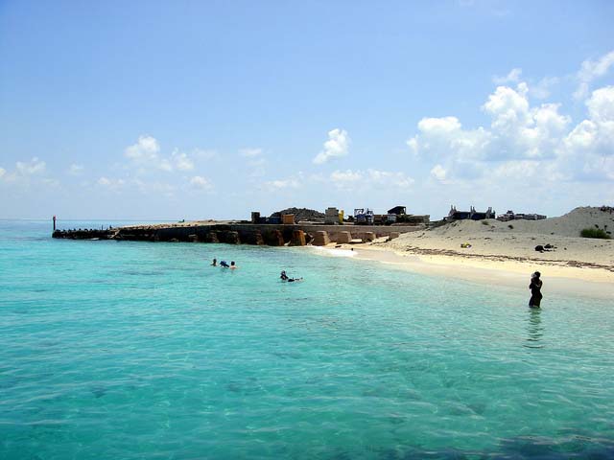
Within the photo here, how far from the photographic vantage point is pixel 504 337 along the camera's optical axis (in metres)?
14.0

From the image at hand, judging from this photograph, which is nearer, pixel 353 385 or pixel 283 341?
pixel 353 385

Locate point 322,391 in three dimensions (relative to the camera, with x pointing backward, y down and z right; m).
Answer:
(-9.55, 3.33, 0.33)

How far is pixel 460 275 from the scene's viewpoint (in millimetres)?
28688

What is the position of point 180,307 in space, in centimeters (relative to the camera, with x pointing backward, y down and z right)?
(-1934, 322, -526)

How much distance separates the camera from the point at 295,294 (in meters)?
22.5

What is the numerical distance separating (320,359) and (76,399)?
5559 millimetres

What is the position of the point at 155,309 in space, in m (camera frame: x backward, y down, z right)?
(-18.92, 3.23, -6.16)

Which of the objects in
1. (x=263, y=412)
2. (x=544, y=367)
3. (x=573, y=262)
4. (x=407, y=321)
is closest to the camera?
(x=263, y=412)

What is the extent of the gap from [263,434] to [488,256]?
32.4 metres

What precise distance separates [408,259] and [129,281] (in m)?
22.0

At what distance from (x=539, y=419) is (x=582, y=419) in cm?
78

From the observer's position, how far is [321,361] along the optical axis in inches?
457

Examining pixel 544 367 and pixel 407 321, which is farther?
pixel 407 321

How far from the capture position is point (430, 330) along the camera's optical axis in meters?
15.0

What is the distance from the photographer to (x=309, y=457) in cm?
693

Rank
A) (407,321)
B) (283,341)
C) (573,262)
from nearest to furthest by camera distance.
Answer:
1. (283,341)
2. (407,321)
3. (573,262)

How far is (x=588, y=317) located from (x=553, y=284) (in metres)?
7.96

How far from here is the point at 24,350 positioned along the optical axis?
12.6 m

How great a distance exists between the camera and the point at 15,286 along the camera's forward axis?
2528cm

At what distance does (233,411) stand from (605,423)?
6.63 m

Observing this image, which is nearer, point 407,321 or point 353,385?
point 353,385

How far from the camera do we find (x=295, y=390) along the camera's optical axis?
9617 mm
